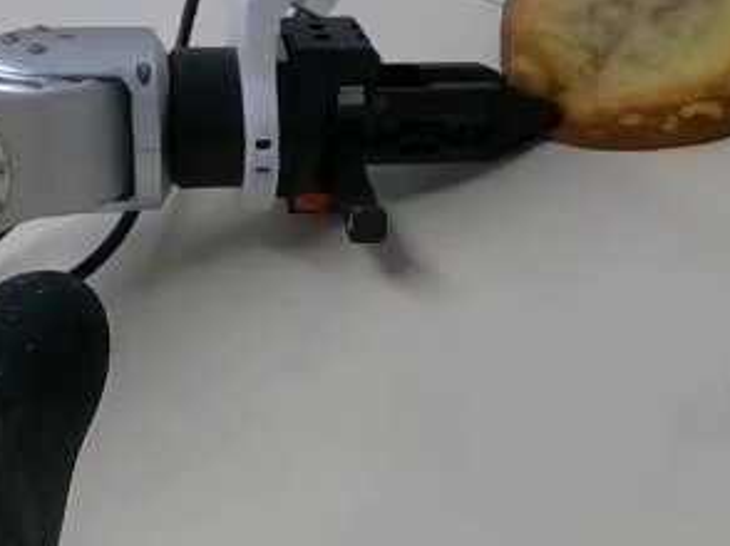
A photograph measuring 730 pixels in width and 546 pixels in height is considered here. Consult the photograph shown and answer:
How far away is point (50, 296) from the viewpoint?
95mm

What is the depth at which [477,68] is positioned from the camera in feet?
1.123

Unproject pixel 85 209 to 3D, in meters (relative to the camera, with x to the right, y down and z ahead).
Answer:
(-0.091, -0.020, 0.318)

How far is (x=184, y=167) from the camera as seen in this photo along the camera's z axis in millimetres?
326

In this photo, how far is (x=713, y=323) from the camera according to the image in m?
0.273

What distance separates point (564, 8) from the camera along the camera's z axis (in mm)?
370

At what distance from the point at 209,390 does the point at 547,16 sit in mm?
189

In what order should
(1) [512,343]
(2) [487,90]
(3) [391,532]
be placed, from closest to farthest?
(3) [391,532]
(1) [512,343]
(2) [487,90]

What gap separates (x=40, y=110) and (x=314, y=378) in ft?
0.376

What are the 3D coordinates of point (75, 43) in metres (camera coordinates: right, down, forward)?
(-0.091, -0.072, 0.309)

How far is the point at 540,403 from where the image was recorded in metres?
0.264

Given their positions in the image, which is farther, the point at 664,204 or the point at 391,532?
the point at 664,204

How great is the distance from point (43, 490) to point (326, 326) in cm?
22.0

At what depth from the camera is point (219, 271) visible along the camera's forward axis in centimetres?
33.5

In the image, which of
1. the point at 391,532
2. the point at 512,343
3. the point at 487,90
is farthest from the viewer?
the point at 487,90

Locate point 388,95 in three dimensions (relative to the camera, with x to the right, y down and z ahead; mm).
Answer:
(8, -58, 325)

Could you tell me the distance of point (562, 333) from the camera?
0.926 ft

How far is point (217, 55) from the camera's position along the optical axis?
32.5cm

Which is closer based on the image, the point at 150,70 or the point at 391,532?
the point at 391,532

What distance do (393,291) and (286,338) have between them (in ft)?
0.120

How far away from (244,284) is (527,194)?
0.099 metres

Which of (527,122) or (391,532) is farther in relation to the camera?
(527,122)
